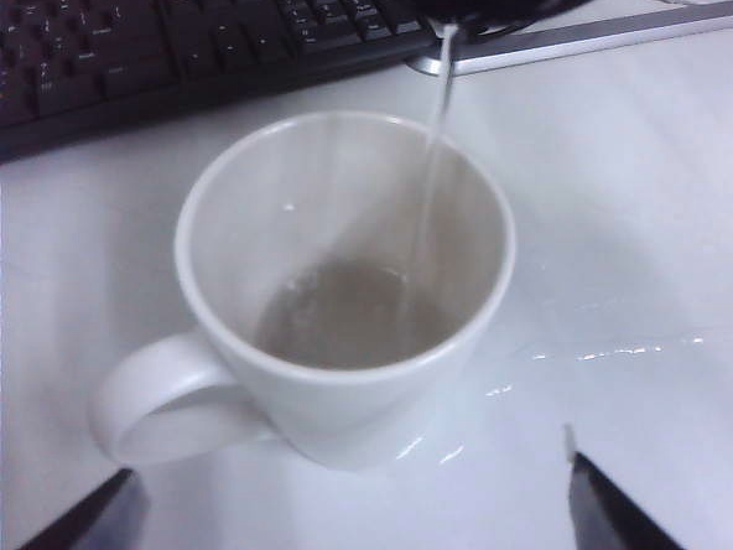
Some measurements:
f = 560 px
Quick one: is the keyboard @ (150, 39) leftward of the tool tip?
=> yes
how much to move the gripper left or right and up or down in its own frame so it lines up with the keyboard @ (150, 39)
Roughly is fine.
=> 14 cm left, 3 cm up
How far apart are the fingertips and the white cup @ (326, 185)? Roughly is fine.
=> 11 cm
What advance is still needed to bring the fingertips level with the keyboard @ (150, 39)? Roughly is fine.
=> 27 cm
